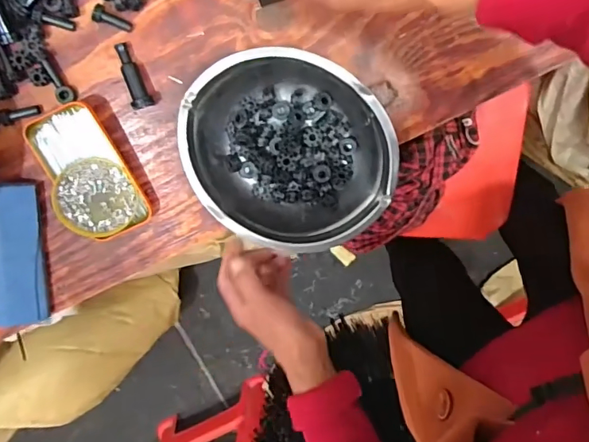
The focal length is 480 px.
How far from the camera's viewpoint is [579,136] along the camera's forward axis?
3.155ft

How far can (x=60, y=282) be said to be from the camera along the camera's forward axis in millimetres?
565

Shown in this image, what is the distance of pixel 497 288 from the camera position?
4.406 feet

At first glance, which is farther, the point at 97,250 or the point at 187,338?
the point at 187,338

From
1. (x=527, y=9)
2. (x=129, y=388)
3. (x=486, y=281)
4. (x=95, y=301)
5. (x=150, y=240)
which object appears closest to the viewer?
(x=527, y=9)

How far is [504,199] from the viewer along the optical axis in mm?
809

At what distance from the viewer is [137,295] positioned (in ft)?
3.920

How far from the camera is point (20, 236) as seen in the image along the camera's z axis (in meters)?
0.521

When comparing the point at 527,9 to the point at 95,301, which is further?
the point at 95,301

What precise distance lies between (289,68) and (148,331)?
93.7cm

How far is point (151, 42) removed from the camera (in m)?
0.490

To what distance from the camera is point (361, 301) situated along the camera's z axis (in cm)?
141.2

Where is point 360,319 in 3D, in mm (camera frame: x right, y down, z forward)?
(193, 288, 1421)

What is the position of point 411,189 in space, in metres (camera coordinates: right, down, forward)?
(0.166, -0.045, 0.681)

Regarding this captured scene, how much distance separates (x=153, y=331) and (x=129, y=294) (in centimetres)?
13.4

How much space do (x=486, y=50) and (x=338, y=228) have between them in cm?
24.1

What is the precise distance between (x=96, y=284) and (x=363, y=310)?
967mm

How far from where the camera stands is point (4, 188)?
501 mm

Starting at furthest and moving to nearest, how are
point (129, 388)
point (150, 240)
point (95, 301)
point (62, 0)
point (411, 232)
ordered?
1. point (129, 388)
2. point (95, 301)
3. point (411, 232)
4. point (150, 240)
5. point (62, 0)

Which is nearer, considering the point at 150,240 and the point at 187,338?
the point at 150,240

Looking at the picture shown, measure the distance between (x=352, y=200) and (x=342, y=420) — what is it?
0.723ft

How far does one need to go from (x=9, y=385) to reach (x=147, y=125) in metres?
0.827

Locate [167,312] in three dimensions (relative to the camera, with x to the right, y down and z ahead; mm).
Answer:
(-331, 237, 1260)
